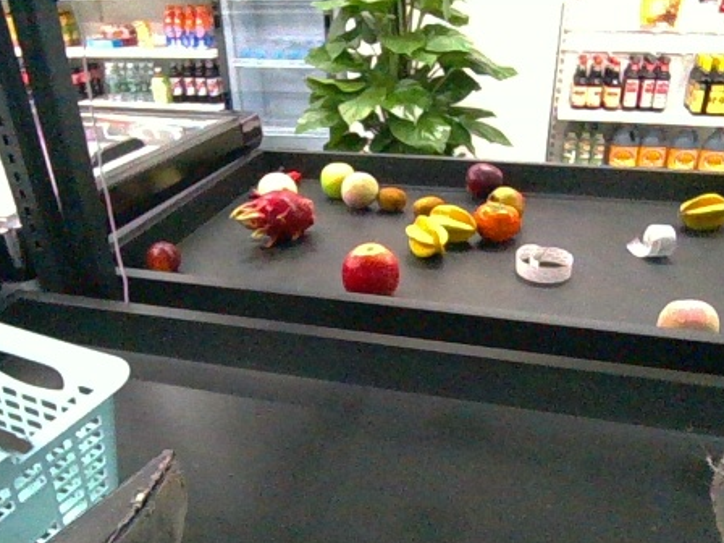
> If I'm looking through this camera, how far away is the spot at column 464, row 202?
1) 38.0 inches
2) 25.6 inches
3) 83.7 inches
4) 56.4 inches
4)
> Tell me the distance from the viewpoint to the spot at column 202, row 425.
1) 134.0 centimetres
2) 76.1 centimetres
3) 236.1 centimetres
2)
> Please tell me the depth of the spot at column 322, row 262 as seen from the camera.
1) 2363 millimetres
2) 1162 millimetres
2)
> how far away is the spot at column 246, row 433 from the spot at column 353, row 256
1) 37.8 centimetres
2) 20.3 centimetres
1)
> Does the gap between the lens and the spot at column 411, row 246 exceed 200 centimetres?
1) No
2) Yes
1)
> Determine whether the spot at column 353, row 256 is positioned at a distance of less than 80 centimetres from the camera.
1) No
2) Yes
1)
